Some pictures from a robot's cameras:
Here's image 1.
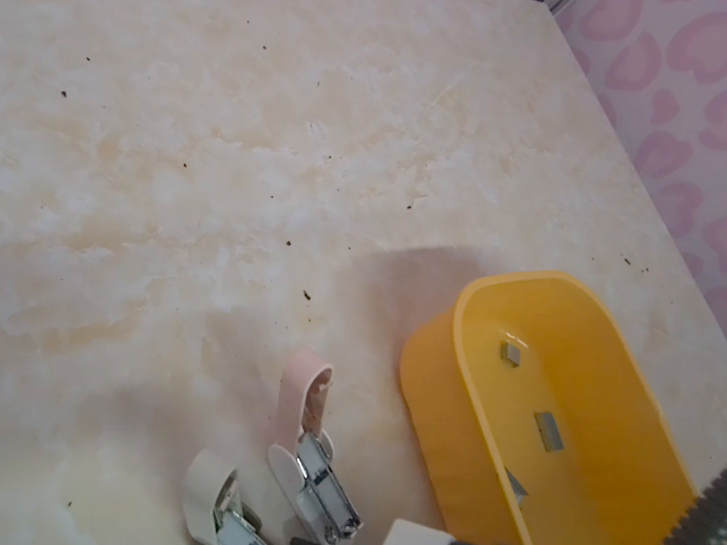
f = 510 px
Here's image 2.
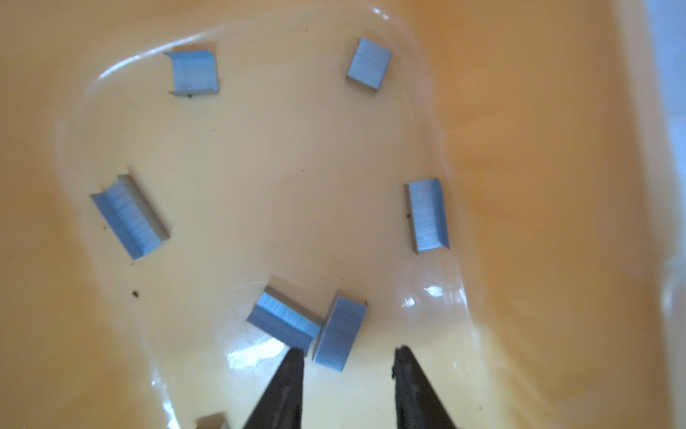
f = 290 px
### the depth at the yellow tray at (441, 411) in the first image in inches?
12.7 inches

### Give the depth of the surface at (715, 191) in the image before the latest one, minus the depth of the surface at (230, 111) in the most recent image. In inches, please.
24.1 inches

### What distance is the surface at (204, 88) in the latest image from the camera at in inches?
4.1 inches

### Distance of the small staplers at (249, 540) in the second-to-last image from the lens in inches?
9.4 inches

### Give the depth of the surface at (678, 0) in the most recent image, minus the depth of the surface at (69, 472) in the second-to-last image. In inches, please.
-4.3 inches

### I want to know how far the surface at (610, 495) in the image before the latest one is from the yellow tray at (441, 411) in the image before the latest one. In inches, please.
6.6 inches

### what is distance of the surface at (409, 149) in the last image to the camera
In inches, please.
4.3 inches

